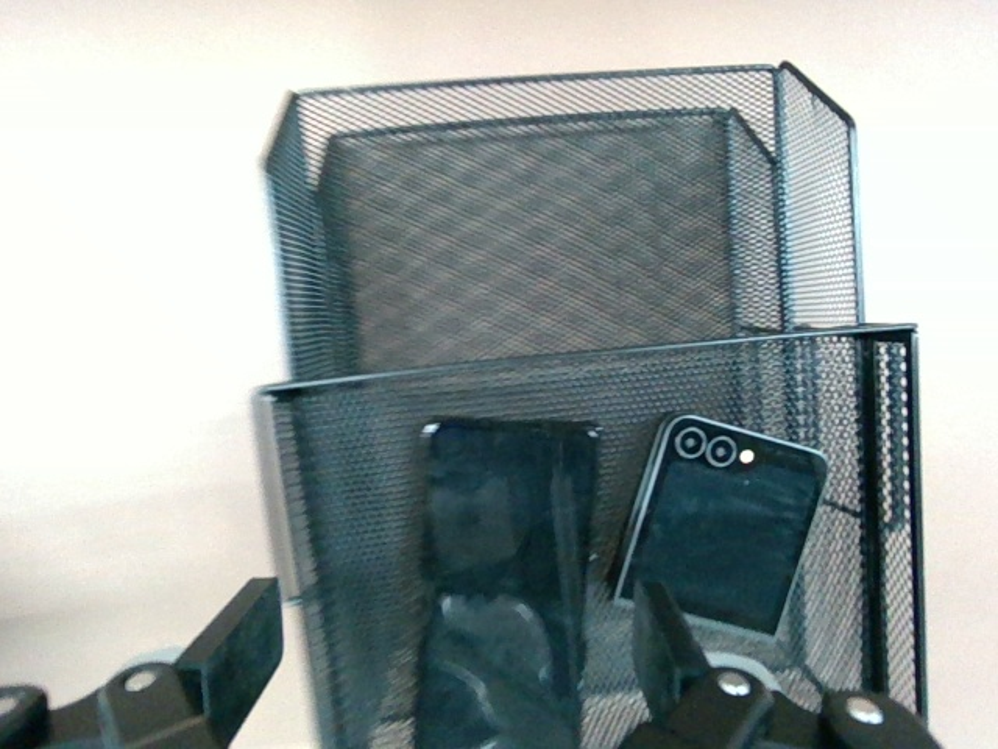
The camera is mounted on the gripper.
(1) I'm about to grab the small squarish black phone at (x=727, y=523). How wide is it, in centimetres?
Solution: ~7.0 cm.
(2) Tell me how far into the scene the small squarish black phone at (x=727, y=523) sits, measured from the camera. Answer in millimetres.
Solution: ~241 mm.
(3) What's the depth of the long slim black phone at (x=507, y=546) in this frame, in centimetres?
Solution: ~24.4 cm.
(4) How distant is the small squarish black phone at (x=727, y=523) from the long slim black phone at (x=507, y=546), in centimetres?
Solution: ~8.9 cm.
